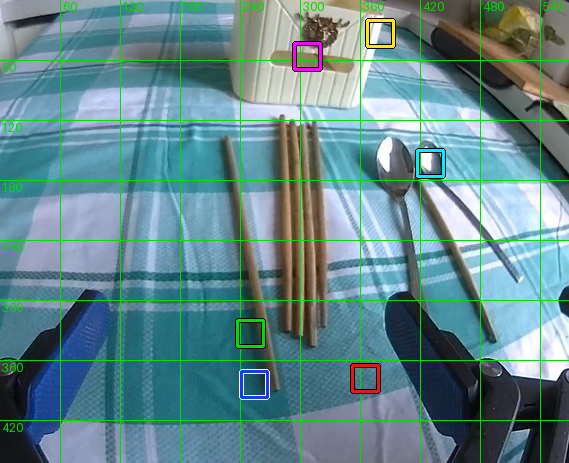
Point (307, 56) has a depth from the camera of 34.3 centimeters.
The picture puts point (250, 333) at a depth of 20.2 centimeters.
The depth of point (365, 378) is 19.4 centimeters.
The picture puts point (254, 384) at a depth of 18.1 centimeters.
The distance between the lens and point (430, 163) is 33.9 centimeters.
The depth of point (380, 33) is 69.3 centimeters.
